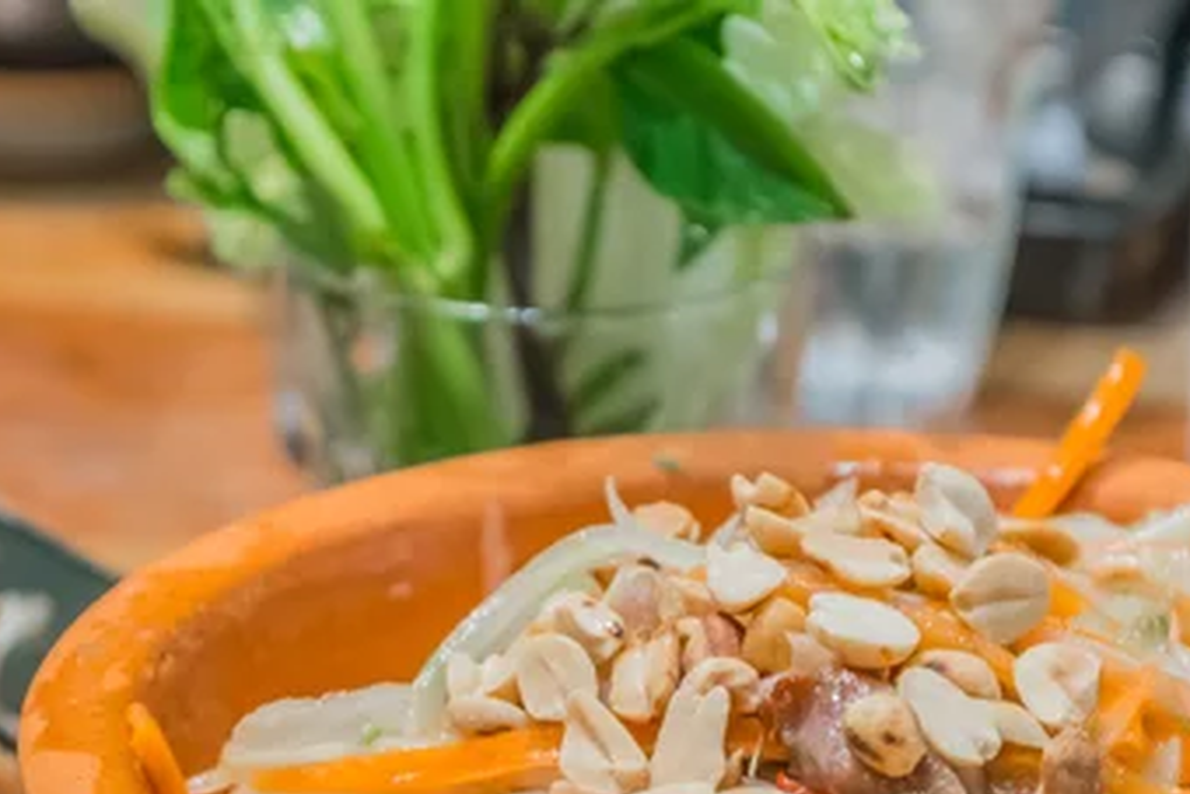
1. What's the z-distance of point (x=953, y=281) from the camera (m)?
Around 0.643 m.
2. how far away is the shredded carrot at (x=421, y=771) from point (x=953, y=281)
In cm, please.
approx 31.1 cm
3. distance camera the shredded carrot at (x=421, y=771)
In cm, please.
The shredded carrot at (x=421, y=771) sits about 35.1 cm away.
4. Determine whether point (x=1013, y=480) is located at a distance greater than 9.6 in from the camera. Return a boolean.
True
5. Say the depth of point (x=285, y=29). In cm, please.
Point (x=285, y=29) sits about 49.7 cm away.
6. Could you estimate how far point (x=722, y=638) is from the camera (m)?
The camera is 0.353 m from point (x=722, y=638).
